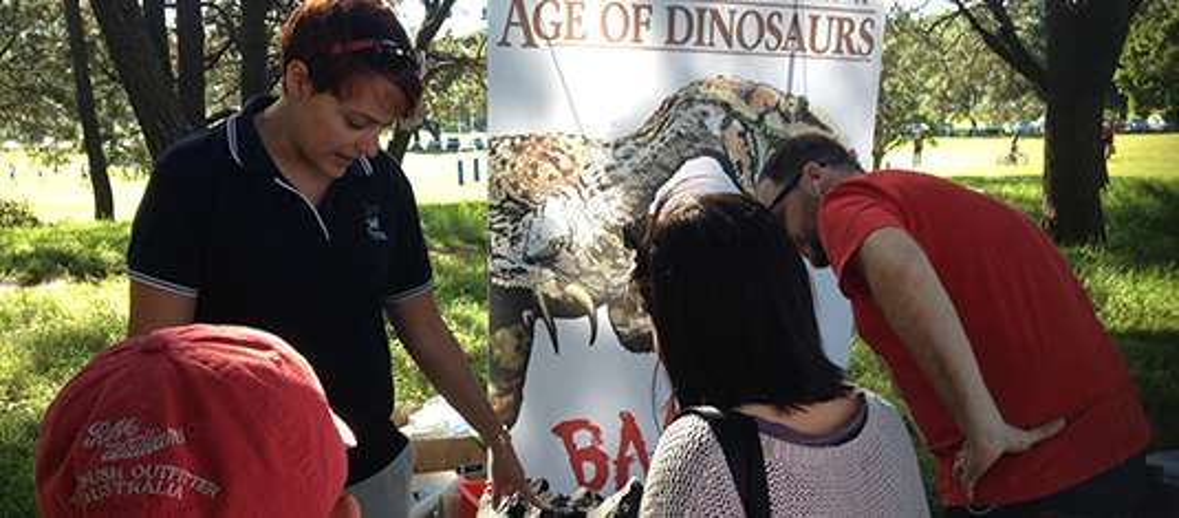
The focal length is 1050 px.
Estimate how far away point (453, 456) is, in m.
3.281
